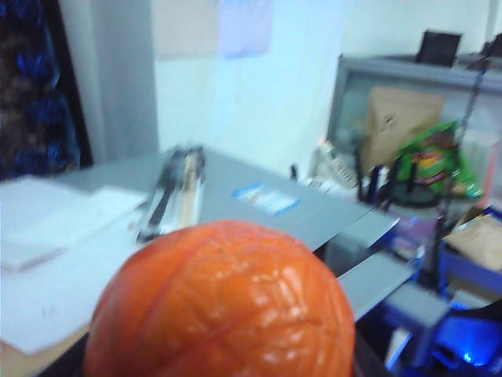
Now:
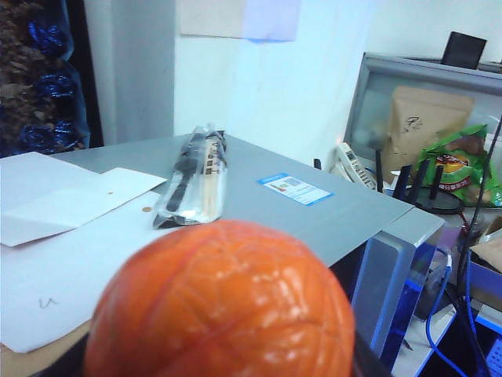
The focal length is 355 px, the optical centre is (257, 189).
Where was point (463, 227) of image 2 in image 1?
[438, 218]
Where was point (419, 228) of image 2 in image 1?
[375, 229]
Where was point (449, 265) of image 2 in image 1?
[419, 256]
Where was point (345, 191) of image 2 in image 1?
[311, 197]
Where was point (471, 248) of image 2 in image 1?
[444, 238]
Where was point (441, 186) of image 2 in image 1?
[417, 181]
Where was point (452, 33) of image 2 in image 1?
[426, 33]
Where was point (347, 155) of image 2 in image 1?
[329, 155]
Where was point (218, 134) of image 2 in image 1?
[197, 150]
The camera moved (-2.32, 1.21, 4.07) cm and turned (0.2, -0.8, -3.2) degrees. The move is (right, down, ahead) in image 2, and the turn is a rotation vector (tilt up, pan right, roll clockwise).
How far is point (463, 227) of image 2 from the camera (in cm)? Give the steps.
In image 1: (438, 218)
Lens distortion: small
Corrected for the turn = (438, 218) rotated by (-0.2, 0.8, 3.2) degrees = (442, 230)
Disparity in x = 442 − 463 = -21 px
Pixels from centre = 442 − 257 = 185 px
Depth = (focal length × move right − pixels from centre × move ahead) ÷ disparity = (355 × (-2.32) − 185 × 4.07) ÷ (-21) = (-823.6 − 752.95) ÷ (-21) = -1576.55 ÷ (-21) = 75.1 cm
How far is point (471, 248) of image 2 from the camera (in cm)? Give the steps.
In image 1: (444, 238)
Lens distortion: small
Corrected for the turn = (444, 238) rotated by (-0.2, 0.8, 3.2) degrees = (447, 250)
Disparity in x = 447 − 471 = -24 px
Pixels from centre = 447 − 257 = 190 px
Depth = (focal length × move right − pixels from centre × move ahead) ÷ disparity = (355 × (-2.32) − 190 × 4.07) ÷ (-24) = (-823.6 − 773.3) ÷ (-24) = -1596.9 ÷ (-24) = 66.5 cm
